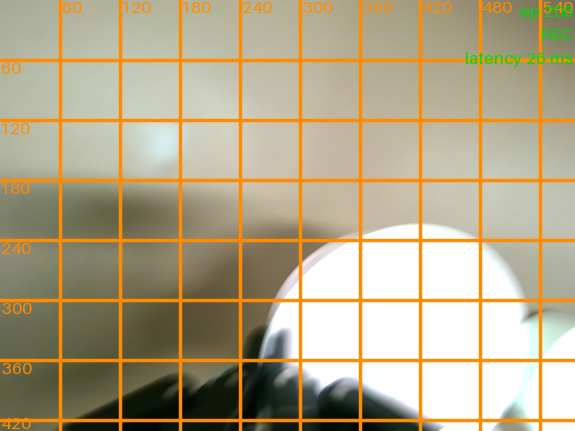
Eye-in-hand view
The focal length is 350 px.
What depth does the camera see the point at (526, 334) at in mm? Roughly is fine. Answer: 346 mm
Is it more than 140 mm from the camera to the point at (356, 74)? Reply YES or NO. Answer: YES
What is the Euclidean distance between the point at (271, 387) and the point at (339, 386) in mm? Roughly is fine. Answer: 22 mm
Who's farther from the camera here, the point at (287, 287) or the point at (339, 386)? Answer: The point at (287, 287)
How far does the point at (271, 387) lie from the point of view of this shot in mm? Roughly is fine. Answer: 112 mm
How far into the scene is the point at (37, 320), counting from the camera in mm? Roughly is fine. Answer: 196 mm
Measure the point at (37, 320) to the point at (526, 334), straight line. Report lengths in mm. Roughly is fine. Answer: 413 mm
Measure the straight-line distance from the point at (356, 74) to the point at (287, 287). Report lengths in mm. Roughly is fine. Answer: 166 mm
